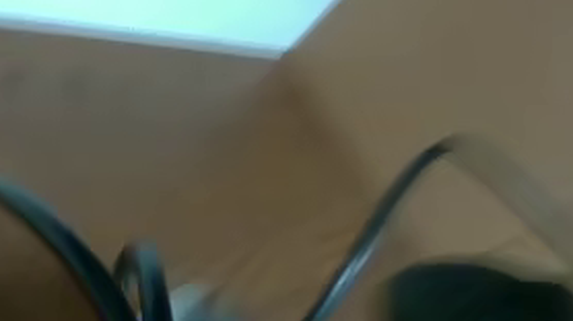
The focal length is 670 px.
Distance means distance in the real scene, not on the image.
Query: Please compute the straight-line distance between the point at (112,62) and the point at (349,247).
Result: 14.2 in
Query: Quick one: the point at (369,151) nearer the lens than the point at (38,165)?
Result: No
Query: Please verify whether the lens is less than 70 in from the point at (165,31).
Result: Yes
